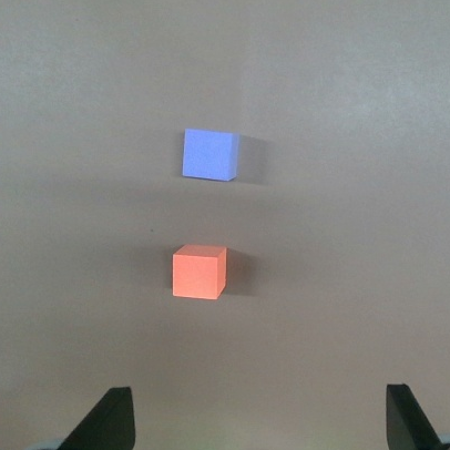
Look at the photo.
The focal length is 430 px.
1. Side offset from my fingertips to the orange block @ (198, 274), in millimetres? Answer in JSON. Positive means right.
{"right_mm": -108}
2. Is the purple block @ (210, 155) to the gripper's left or to its right? Answer in JSON.
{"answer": "left"}
3. Would moving the gripper 730 mm in its pointing direction leave it still before the orange block @ (198, 274)? Answer in JSON.
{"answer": false}
4. With 800 mm more along my pointing direction, would I still be short of the purple block @ (210, 155)? Answer in JSON.
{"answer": false}
5. wrist view, fingers at the purple block @ (210, 155), up or down? Answer in JSON.
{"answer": "up"}
